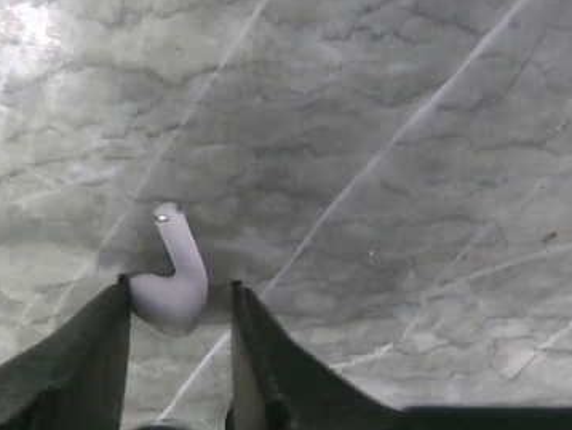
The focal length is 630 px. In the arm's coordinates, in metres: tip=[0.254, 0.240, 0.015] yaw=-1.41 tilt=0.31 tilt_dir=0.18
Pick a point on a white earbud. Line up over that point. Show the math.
White earbud: at (168, 302)
Spot straight below the gripper: (177, 300)
Error right in the picture ≈ -0.002 m
Error up in the picture ≈ -0.001 m
Picture right, in the arm's axes = (cos(yaw), sin(yaw)) = (cos(-1.41), sin(-1.41)) = (0.160, -0.987)
Picture up, in the arm's axes = (-sin(yaw), cos(yaw)) = (0.987, 0.160)
Move = error right * picture right + error up * picture up = -0.002 * (0.160, -0.987) + (-0.001) * (0.987, 0.160) = (-0.001, 0.002) m
New position = tip + move = (0.254, 0.240) + (-0.001, 0.002) = (0.253, 0.242) m
Distance to move = sqrt((-0.001)^2 + 0.002^2) = 0.002 m
Lined up before the move (within 0.02 m)? 0.002 < 0.02, so yes
